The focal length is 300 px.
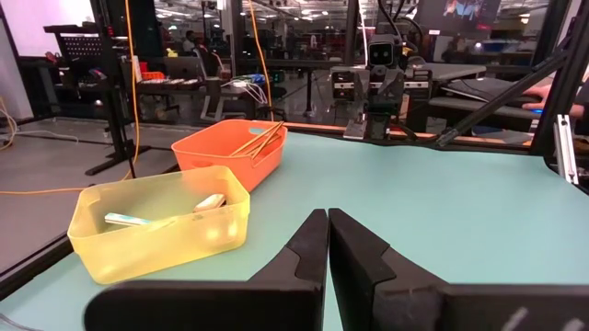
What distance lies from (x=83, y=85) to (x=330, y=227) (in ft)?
8.840

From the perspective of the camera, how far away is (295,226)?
1.375 ft

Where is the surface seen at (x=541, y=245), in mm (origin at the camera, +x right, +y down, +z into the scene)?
(317, 100, 382)

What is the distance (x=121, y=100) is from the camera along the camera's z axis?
98.00 inches

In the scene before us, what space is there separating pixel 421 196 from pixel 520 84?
36.5 centimetres

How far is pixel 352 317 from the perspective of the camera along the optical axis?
7.3 centimetres

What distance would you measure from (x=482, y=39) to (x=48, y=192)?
2.983 metres

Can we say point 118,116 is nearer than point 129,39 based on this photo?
No

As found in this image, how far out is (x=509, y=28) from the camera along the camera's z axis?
347.0cm

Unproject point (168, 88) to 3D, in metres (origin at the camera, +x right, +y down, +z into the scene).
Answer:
(-0.922, -0.574, 2.132)

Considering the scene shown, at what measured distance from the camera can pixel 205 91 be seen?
2143 millimetres

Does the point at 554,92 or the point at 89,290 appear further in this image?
the point at 554,92

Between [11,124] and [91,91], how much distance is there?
194.6 centimetres

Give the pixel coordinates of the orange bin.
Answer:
[220, 152]

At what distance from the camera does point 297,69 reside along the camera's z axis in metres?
3.753

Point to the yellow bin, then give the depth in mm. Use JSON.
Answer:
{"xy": [166, 241], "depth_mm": 322}

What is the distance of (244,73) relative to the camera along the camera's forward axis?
358.6 centimetres

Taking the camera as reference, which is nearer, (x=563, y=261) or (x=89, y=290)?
(x=89, y=290)

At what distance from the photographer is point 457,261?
35.5 centimetres
